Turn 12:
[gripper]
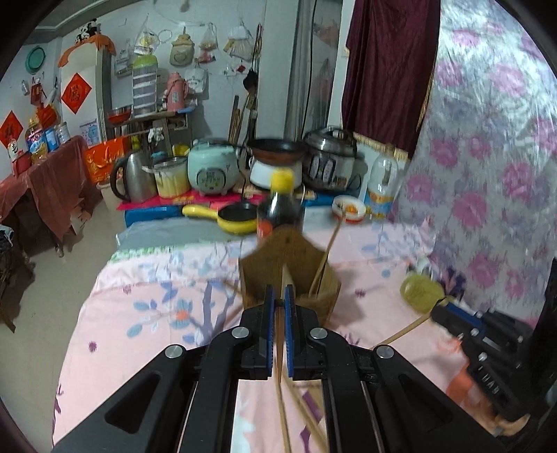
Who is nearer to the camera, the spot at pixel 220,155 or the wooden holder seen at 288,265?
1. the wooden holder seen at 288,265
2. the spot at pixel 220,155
1.
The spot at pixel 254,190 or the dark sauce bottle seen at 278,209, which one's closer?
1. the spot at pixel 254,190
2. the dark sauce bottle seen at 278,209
2.
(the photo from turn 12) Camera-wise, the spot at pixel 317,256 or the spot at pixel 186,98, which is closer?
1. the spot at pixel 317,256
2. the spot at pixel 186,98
1.
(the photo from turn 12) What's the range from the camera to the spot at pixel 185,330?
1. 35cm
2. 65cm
1.
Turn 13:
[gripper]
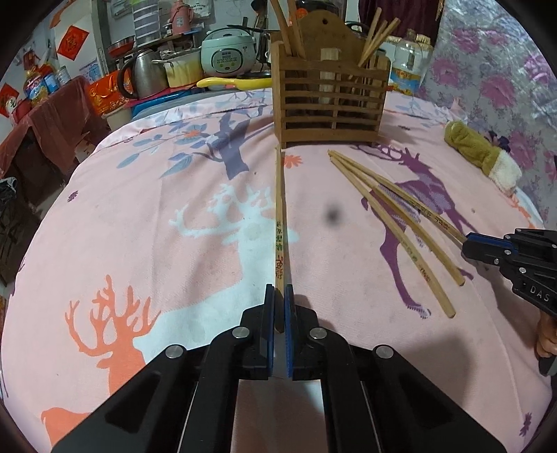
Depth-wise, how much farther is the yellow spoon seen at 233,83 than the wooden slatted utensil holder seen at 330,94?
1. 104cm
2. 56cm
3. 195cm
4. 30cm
4.
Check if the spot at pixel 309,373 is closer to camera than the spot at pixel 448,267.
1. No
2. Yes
2.
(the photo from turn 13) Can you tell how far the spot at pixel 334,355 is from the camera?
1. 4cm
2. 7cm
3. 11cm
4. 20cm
2.
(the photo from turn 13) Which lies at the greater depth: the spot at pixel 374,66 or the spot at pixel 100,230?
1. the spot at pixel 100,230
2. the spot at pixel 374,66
2.
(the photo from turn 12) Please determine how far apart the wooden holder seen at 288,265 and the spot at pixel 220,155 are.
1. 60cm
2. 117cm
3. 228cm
1.
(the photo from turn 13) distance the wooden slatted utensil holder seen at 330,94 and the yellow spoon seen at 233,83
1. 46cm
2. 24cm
1.
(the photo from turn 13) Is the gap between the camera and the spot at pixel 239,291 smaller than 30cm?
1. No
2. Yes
2.
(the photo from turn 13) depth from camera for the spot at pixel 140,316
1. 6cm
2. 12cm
2.
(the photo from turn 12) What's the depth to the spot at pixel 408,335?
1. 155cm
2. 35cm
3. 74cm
2.
